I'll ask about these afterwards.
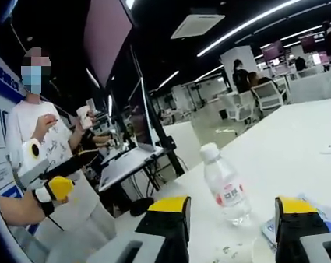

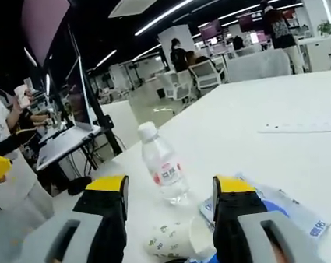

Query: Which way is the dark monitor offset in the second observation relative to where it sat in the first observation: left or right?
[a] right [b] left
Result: b
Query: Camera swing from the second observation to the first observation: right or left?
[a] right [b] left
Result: b
